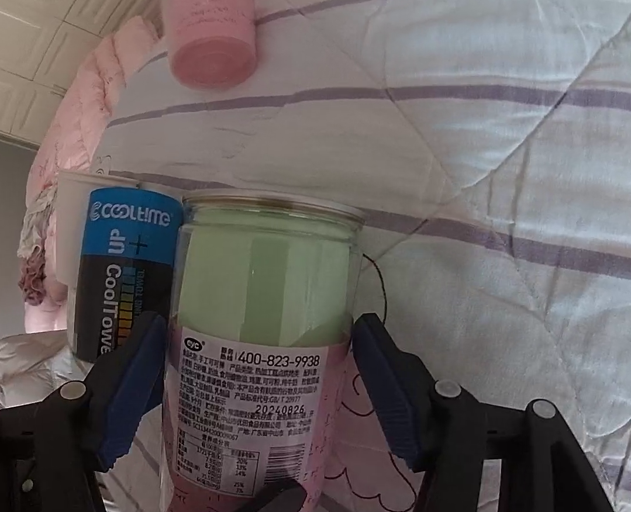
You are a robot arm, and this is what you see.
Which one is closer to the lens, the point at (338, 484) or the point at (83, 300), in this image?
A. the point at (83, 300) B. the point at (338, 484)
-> B
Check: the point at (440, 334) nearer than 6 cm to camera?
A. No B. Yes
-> A
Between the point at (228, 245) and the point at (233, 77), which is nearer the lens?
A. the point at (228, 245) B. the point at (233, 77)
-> A
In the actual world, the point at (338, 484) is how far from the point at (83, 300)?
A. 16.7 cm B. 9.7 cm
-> A
